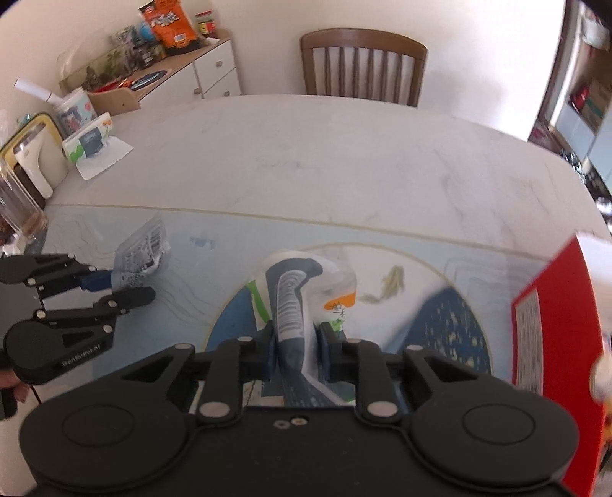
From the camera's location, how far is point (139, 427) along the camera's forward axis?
4.5cm

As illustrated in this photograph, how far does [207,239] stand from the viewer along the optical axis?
0.287 m

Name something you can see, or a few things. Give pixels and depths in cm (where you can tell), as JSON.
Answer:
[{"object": "red box", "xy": [551, 317]}, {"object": "marble table", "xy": [344, 161], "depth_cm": 34.0}, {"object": "soft white tissue pack", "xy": [306, 291], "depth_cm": 11.6}, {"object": "wooden chair", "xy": [363, 38], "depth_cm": 74.2}]

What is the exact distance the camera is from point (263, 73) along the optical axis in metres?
0.974

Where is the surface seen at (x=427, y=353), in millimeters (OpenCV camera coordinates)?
(41, 30, 81)

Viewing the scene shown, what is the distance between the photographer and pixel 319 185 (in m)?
0.318

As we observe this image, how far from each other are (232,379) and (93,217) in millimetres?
397

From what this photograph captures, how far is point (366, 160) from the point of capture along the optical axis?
338 mm

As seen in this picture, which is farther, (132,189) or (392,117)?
(392,117)

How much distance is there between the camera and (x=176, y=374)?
68mm

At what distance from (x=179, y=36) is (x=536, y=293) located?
3.695 ft

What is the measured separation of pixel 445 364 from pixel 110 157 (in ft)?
1.838

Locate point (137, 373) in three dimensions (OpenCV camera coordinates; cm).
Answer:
(-4.6, 3.2, 6.7)

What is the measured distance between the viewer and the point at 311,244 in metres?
0.273

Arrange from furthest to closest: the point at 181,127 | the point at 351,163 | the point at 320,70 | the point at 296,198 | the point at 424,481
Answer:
the point at 320,70, the point at 181,127, the point at 351,163, the point at 296,198, the point at 424,481

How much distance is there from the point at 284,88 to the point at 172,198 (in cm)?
94.0

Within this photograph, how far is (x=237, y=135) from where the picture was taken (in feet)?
1.296

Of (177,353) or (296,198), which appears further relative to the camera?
(296,198)
